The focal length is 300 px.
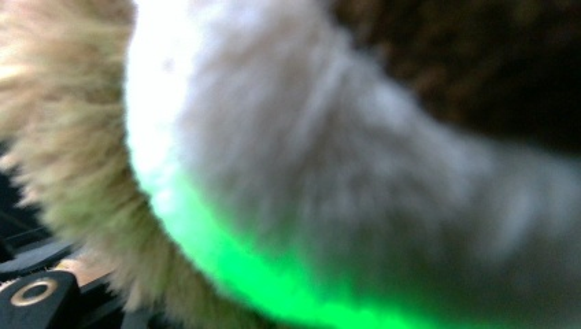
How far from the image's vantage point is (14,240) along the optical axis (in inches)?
54.08

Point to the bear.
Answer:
(343, 170)
